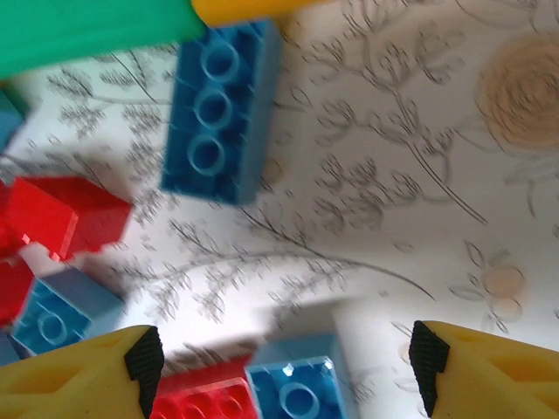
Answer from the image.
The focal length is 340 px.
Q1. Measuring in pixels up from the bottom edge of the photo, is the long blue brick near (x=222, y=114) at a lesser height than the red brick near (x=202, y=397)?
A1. no

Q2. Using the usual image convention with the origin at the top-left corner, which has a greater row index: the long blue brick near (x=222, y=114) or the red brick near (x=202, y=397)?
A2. the red brick

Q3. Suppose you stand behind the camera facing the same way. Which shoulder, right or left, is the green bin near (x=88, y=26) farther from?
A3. right

